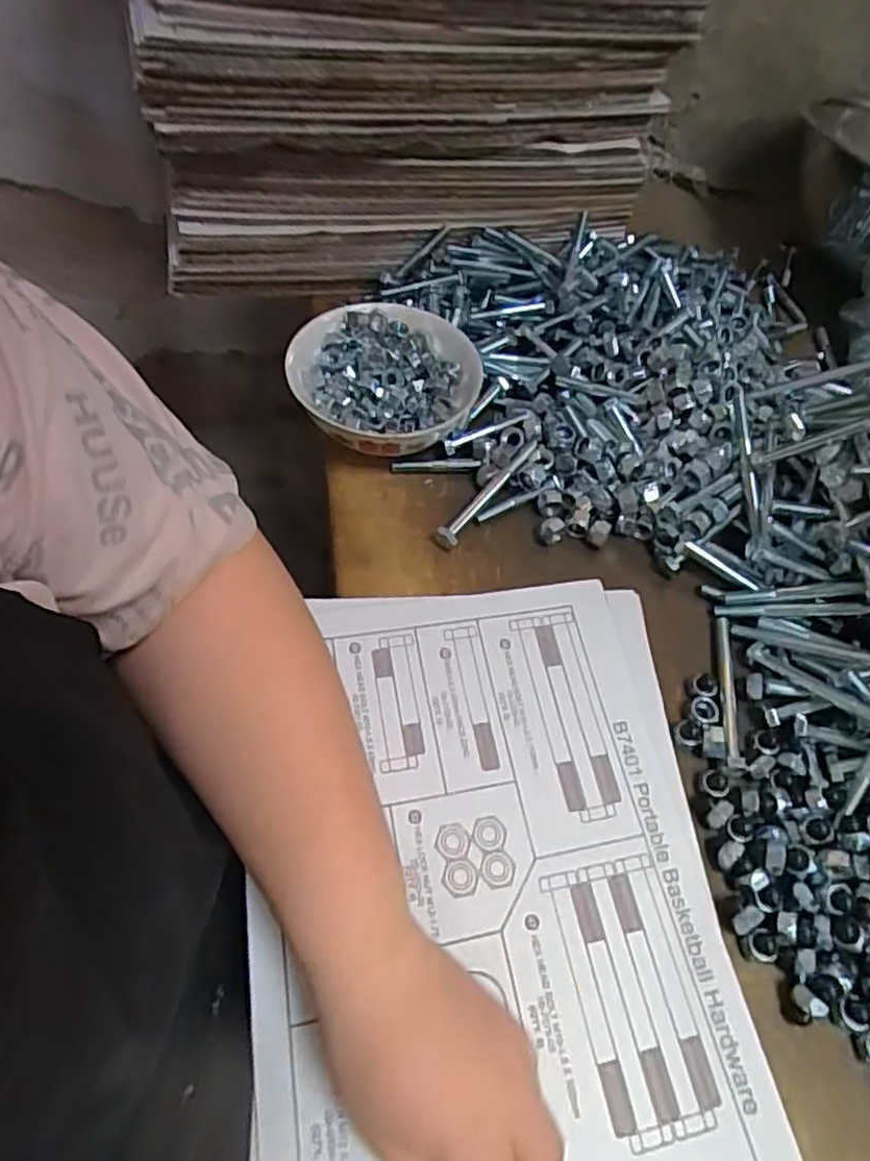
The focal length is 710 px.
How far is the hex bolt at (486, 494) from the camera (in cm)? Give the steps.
Opposite edges: (533, 438), (441, 547)
Physical size ≈ 10.0 cm
Size in pixels = √((533 − 441)² + (547 − 438)²) = 143 px
Depth = focal length × physical size ÷ size in pixels = 710 × 10.0 ÷ 143 = 49.7 cm
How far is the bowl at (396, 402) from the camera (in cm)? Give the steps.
Opposite edges: (285, 375), (483, 375)
Physical size ≈ 14.3 cm
Size in pixels = 483 − 285 = 198 px
Depth = focal length × physical size ÷ size in pixels = 710 × 14.3 ÷ 198 = 51.3 cm
